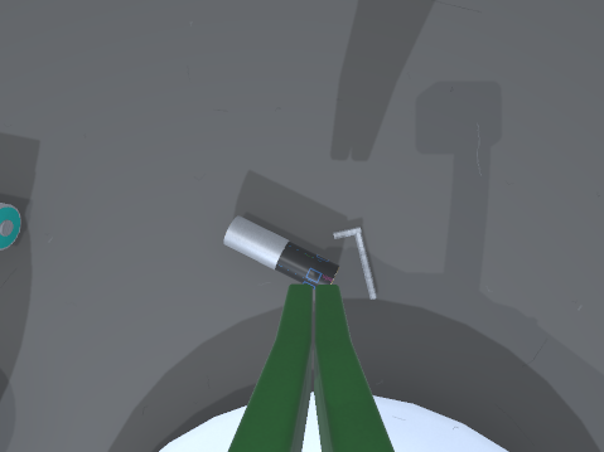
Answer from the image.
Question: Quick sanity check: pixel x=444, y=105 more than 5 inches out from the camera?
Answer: Yes.

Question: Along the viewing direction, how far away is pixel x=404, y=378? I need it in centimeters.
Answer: About 19.1 centimeters.

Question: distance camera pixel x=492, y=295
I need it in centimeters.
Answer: About 19.5 centimeters.

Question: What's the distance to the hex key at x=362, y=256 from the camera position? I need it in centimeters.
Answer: About 19.7 centimeters.

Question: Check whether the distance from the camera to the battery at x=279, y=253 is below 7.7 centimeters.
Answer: No.

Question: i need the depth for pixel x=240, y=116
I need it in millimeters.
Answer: About 212 millimeters.

